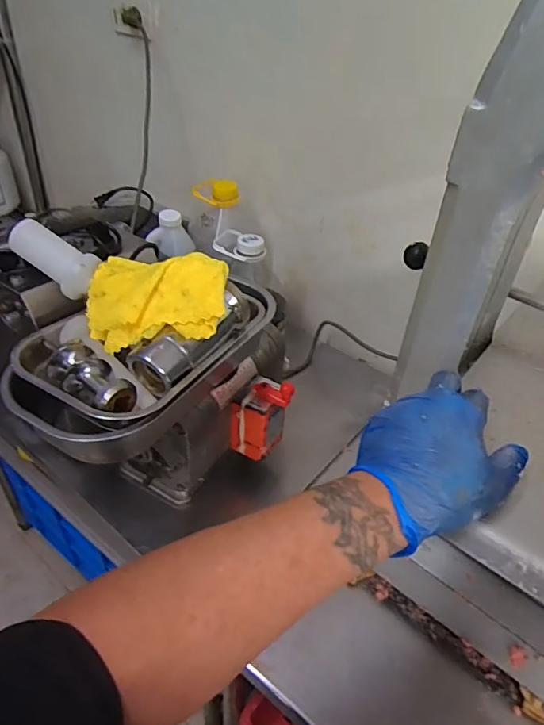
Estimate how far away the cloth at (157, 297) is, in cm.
60.2
